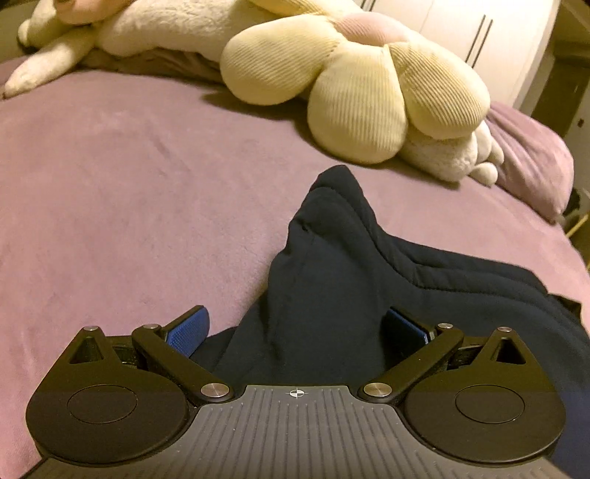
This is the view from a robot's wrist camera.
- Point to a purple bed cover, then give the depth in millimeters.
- (x=129, y=191), 198 millimetres
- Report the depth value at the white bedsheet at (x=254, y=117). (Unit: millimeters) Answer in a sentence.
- I can't find the white bedsheet in this picture.
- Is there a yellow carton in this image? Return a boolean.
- False
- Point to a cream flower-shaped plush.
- (x=361, y=93)
